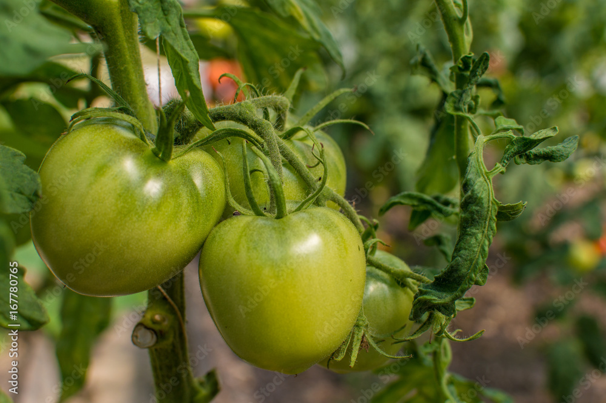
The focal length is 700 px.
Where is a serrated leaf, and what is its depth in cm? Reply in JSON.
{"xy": [465, 243], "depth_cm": 27.9}
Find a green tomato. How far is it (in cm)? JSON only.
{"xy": [122, 210], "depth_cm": 27.4}
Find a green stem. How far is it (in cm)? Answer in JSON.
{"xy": [315, 185], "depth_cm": 30.4}
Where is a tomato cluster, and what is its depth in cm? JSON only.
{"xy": [240, 256], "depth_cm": 27.6}
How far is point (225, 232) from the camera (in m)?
0.28
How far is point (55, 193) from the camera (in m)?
0.28
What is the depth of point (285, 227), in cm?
28.2
